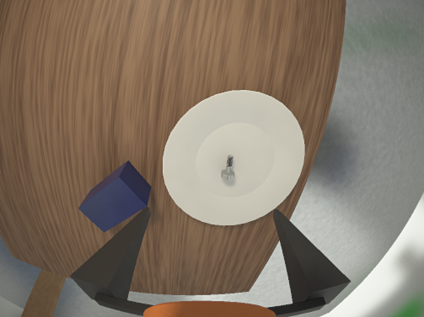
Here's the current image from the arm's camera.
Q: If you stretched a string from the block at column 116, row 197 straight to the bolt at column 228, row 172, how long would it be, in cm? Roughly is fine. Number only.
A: 15
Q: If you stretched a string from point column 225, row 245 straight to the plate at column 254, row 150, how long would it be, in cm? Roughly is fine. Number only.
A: 19
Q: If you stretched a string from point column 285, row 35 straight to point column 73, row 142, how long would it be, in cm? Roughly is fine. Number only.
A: 33
